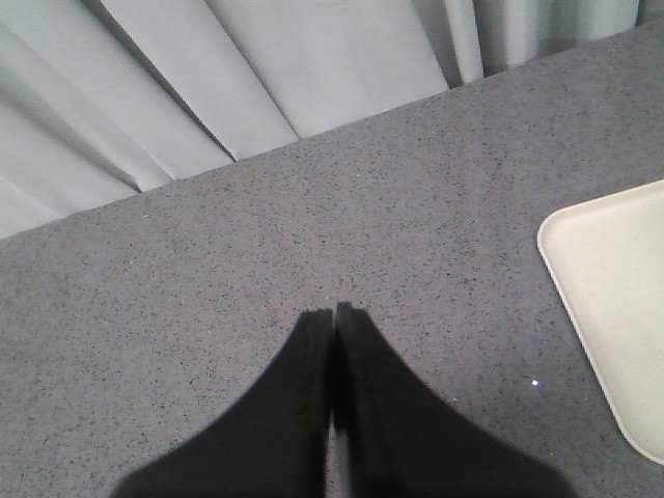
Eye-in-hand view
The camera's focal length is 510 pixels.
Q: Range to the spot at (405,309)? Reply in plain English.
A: 18.8 inches from the camera.
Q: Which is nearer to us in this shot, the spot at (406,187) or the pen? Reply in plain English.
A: I can't see the pen here.
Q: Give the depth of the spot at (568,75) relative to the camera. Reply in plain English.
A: 22.2 inches or so.
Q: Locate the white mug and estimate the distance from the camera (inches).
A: This image doesn't seem to have a white mug in it.
